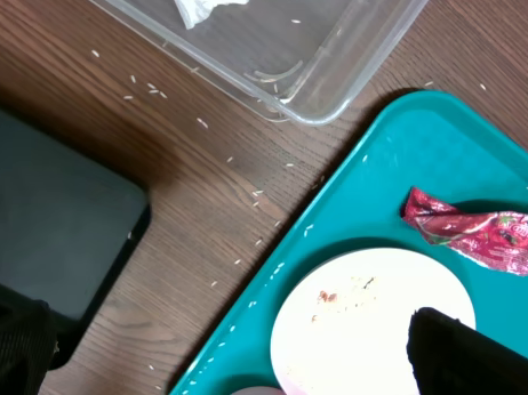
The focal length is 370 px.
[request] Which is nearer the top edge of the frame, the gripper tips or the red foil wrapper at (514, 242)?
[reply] The red foil wrapper at (514, 242).
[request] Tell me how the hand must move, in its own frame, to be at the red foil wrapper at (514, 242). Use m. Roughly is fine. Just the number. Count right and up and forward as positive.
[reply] (0.23, -0.10, 0.18)
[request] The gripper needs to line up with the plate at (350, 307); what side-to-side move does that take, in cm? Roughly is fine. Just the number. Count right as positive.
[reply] 11
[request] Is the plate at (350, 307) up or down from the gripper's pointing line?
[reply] down
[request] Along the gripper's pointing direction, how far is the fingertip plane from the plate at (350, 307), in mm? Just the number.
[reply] 187
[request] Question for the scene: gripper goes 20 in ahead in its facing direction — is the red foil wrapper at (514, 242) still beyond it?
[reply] No.
